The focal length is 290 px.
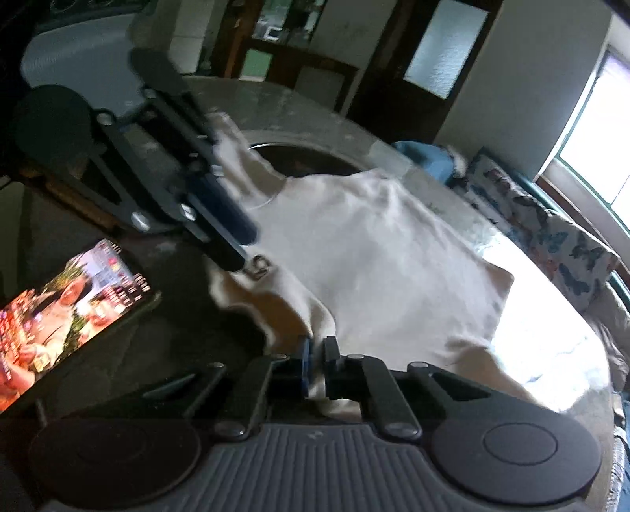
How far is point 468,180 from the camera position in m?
1.550

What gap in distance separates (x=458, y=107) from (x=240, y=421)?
2277mm

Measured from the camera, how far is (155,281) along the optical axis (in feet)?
0.601

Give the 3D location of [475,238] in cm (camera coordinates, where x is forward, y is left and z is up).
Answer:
(43.2, -26.6, 5.8)

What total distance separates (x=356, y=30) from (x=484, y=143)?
61.13 inches

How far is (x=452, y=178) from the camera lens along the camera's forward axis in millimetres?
1557

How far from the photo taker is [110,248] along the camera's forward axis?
0.165 metres

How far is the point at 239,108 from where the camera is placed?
0.506m

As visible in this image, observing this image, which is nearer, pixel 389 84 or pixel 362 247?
pixel 362 247

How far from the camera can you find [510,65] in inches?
49.67

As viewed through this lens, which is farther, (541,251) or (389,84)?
(389,84)

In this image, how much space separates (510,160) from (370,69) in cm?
141.1

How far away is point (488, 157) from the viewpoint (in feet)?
5.155

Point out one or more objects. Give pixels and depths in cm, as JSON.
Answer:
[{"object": "phone", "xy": [67, 311], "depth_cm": 12.8}]

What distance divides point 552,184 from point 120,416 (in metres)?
2.636

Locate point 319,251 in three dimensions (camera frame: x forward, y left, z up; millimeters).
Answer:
(247, -4, 19)

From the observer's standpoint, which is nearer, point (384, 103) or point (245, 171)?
point (245, 171)

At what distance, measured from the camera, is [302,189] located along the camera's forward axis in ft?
1.030
